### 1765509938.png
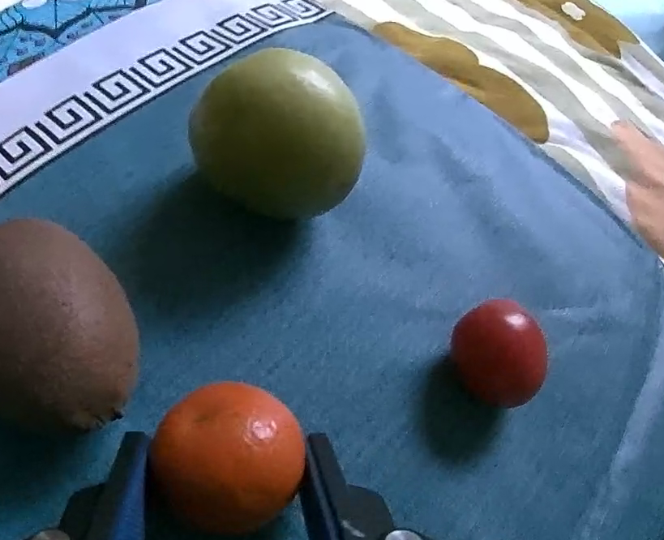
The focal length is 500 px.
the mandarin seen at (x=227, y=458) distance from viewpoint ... 3.7 inches.
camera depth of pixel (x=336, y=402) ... 5.6 inches.
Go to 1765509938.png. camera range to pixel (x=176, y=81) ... 7.8 inches.
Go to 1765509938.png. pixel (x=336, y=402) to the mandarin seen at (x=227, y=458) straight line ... 2.1 inches.
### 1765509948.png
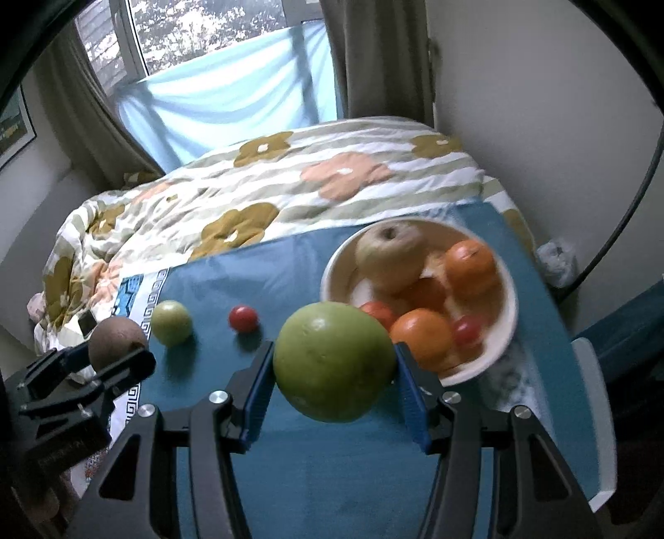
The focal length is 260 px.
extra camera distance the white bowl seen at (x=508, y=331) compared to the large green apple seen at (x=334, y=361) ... 4.2 inches.
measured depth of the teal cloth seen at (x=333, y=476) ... 6.8 inches.
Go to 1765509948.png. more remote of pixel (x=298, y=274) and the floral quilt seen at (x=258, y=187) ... The floral quilt seen at (x=258, y=187).
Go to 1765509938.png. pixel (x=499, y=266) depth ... 7.3 inches.
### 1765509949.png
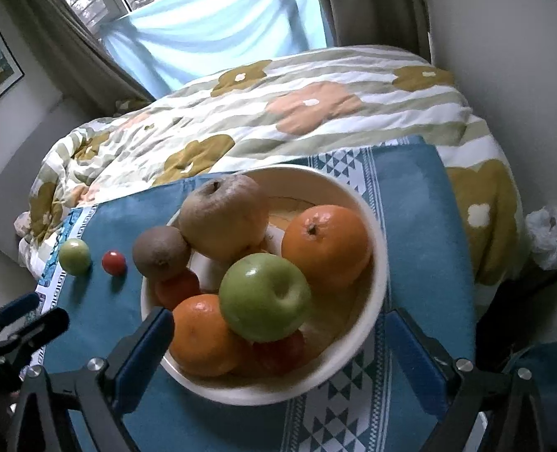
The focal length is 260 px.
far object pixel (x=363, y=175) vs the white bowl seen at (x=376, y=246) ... Pixel (x=363, y=175).
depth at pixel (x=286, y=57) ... 36.4 inches.
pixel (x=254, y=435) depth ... 5.3 inches.
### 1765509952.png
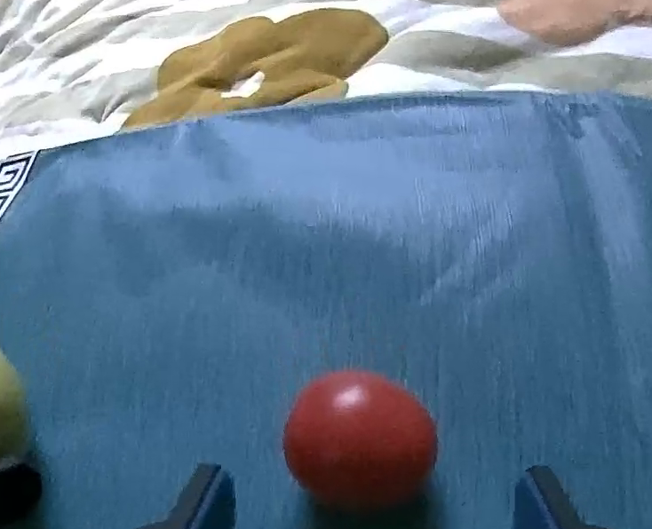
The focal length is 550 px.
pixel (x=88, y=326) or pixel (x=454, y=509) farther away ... Pixel (x=88, y=326).
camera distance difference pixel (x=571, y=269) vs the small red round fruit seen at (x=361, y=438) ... 1.5 inches.
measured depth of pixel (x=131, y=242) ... 7.2 inches.
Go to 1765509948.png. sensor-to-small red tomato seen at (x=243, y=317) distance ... 10.1 inches.
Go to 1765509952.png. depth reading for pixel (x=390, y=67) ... 19.5 inches.
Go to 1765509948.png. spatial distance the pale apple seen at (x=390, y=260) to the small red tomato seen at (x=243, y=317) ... 6.3 inches.
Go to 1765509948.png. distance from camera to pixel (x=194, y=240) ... 27.9 inches.
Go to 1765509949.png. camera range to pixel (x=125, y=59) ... 45.8 inches.
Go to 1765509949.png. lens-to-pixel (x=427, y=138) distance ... 18.8 inches.
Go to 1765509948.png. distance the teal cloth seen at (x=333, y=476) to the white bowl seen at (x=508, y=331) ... 8.0 inches.
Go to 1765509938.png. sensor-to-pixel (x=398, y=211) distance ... 7.3 inches.
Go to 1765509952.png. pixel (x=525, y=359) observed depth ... 5.2 inches.
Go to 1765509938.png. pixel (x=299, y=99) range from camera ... 5.4 inches.
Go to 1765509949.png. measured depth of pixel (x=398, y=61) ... 29.1 inches.
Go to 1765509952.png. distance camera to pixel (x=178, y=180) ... 7.7 inches.
